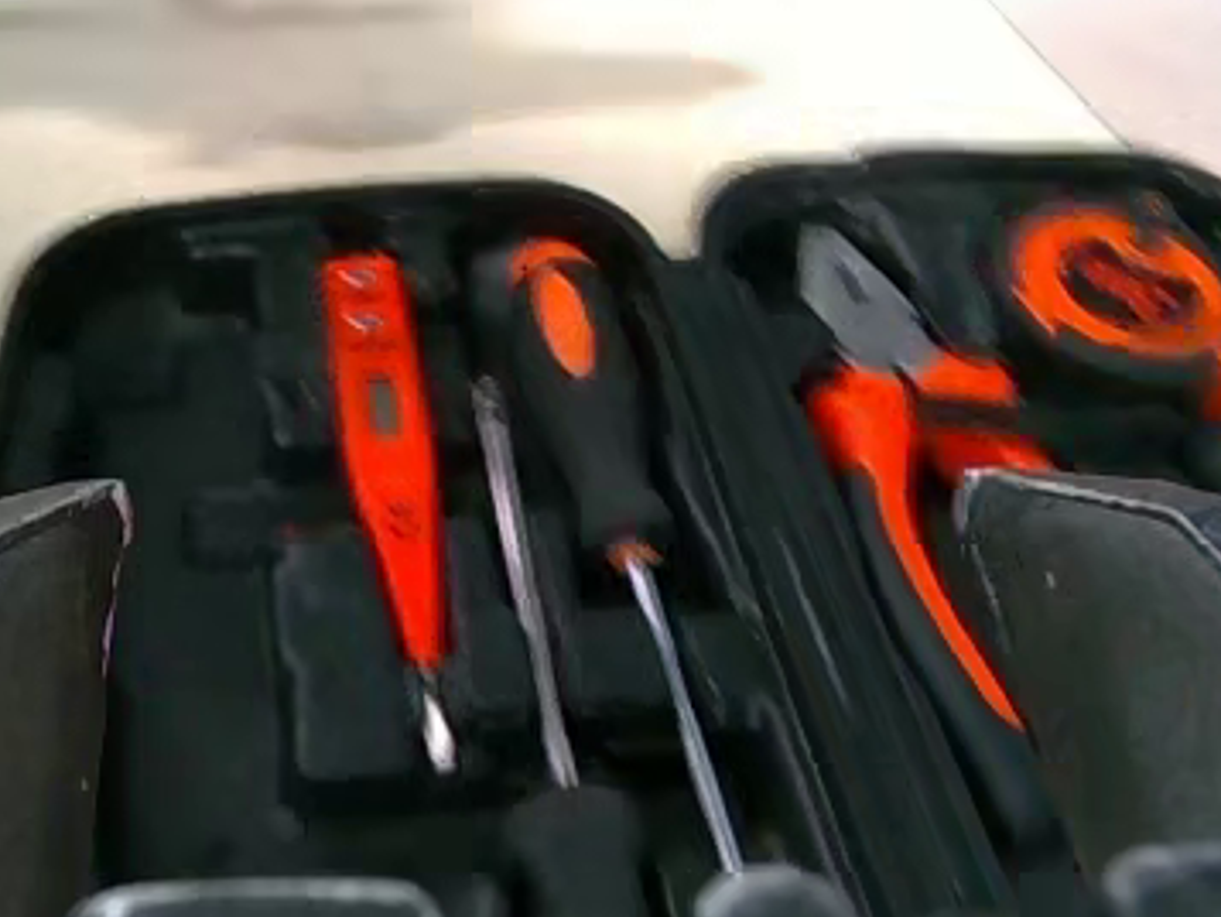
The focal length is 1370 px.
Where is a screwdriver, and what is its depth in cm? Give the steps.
Pixel: (384, 422)
Opposite edges: (359, 521), (440, 508)
Apparent size = sqrt((440 - 359)^2 + (521 - 508)^2) = 82 px
True size: about 1.5 cm
Depth = focal length * true size / apparent size = 1370 * 1.5 / 82 = 25.1 cm
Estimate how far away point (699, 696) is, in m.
0.232
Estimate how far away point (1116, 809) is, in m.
0.081
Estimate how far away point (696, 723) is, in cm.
23.1
